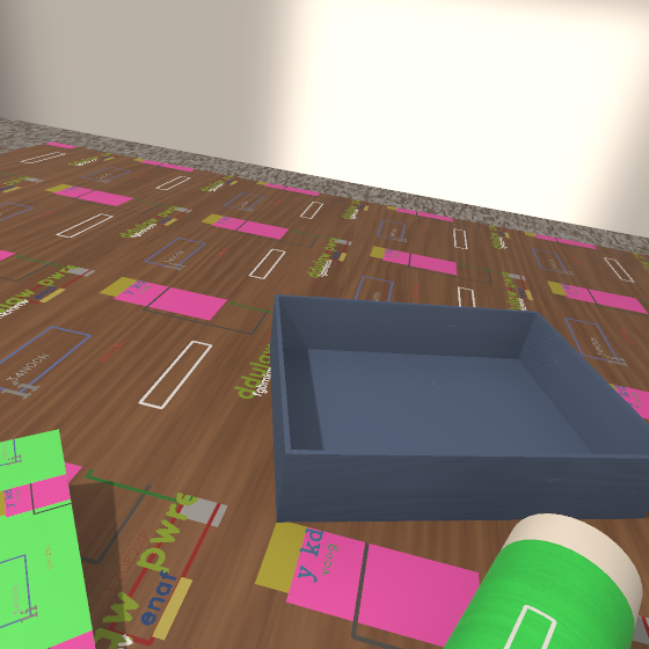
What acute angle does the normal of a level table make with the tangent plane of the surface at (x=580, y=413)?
roughly 0°

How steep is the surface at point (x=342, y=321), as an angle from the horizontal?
roughly 90°

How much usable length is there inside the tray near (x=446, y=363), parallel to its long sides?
roughly 17cm

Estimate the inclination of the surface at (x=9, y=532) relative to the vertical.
roughly 78°

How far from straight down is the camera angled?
roughly 60°

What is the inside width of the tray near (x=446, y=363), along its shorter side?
roughly 13cm

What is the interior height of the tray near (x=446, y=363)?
roughly 4cm

